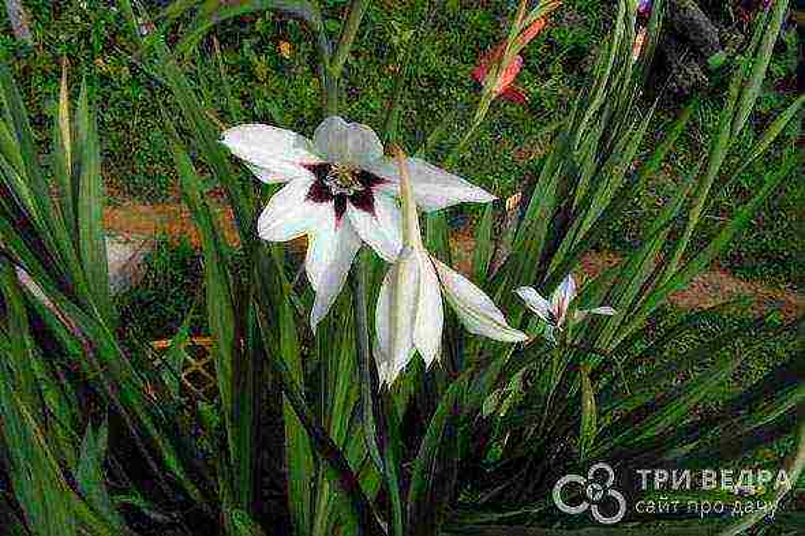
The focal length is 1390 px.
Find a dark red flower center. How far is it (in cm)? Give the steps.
Location: (343, 188)
Edges: (314, 182), (373, 194)
Apparent size = sqrt((373 - 314)^2 + (194 - 182)^2) = 60 px
Actual size ≈ 2.2 cm
Distance = focal length * actual size / apparent size = 1390 * 2.2 / 60 = 51.0 cm
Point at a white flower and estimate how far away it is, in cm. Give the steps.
Location: (337, 194)
Edges: (223, 142), (490, 199)
Apparent size = sqrt((490 - 223)^2 + (199 - 142)^2) = 273 px
Actual size ≈ 9.7 cm
Distance = focal length * actual size / apparent size = 1390 * 9.7 / 273 = 49.4 cm
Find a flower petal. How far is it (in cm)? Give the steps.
Location: (397, 317)
Edges: (388, 383), (407, 248)
Apparent size = sqrt((407 - 388)^2 + (383 - 248)^2) = 136 px
Actual size ≈ 4.5 cm
Distance = focal length * actual size / apparent size = 1390 * 4.5 / 136 = 46.0 cm
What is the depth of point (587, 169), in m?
0.73
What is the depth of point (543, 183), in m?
0.72
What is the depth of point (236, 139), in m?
0.47
